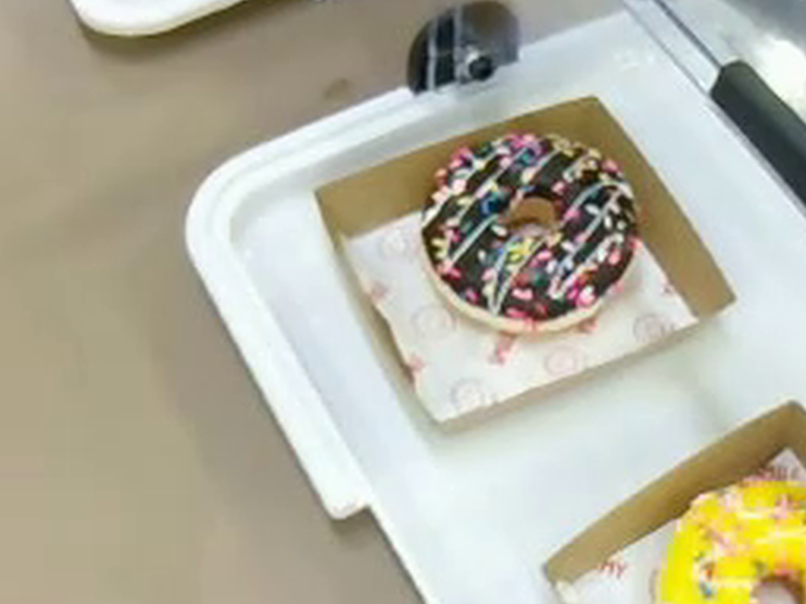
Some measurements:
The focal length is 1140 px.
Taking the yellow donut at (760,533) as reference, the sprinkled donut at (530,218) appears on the left side in the photo.
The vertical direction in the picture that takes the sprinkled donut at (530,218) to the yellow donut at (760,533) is down.
